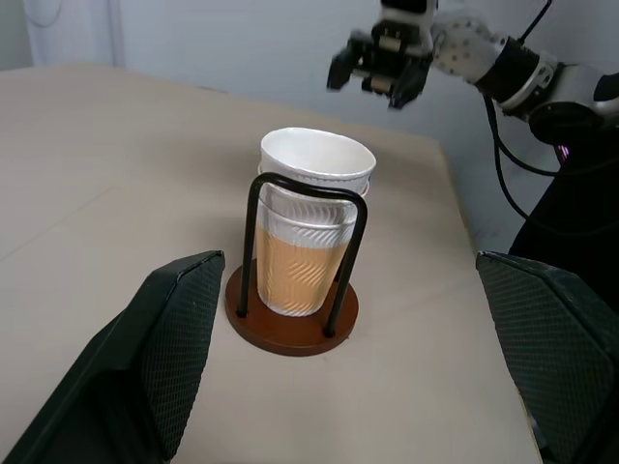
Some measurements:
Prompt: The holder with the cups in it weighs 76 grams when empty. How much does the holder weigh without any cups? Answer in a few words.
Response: 76 grams

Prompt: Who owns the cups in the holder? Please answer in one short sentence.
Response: I can't tell from the photo who owns the cups.

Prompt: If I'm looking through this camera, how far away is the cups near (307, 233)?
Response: The cups near (307, 233) sits about 22.9 cm away.

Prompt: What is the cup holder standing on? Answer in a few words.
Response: A beige tabletop

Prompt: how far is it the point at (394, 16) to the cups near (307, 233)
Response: Roughly 22.5 cm.

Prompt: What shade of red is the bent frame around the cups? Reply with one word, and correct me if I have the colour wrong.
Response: Black

